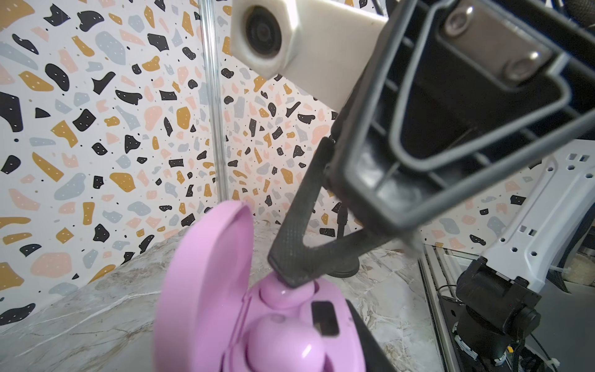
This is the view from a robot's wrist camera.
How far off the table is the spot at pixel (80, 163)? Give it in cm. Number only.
23.9
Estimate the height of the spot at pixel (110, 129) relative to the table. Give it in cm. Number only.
30.3
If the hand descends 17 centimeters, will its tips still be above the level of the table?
yes
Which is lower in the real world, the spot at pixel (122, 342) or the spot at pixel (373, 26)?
spot at pixel (122, 342)
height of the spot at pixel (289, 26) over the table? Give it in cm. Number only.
38.2
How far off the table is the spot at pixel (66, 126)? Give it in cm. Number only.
31.1
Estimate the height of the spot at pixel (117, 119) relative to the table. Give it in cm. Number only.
32.2
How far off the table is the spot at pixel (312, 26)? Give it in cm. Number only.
38.5
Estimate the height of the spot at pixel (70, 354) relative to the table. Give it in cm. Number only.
0.0
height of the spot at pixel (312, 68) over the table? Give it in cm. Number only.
36.9
